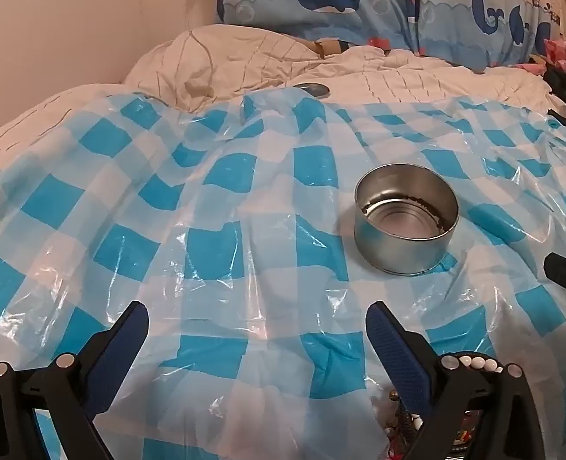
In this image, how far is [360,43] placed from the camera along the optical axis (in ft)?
2.68

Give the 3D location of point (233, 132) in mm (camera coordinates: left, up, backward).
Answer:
(82, 167, -436)

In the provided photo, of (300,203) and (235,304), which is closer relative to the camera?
(235,304)

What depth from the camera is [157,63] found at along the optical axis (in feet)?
1.89

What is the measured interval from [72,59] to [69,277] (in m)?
0.73

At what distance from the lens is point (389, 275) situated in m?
0.22

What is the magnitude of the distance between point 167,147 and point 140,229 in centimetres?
16.5

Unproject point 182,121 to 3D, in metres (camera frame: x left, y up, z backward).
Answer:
(0.173, 0.192, -0.427)

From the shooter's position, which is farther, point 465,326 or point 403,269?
point 403,269

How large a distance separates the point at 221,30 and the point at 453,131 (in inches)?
33.35

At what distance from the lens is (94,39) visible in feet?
1.77

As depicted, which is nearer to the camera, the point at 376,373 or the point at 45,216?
the point at 376,373

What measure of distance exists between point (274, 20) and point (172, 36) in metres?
0.42

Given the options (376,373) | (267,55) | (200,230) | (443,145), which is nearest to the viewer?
(376,373)

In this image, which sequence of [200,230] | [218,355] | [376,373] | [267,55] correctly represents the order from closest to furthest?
[376,373]
[218,355]
[200,230]
[267,55]

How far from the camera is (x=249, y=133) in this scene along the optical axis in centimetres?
37.5

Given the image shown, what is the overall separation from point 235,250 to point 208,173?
11.3 cm

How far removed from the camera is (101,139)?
26.2 centimetres

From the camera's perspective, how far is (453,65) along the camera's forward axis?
0.73 m

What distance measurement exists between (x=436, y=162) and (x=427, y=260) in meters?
0.15

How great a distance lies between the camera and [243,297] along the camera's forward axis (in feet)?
0.72

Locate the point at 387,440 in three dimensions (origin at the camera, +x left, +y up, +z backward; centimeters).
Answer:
(-6.1, -11.4, -10.7)

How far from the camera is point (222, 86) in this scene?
676mm
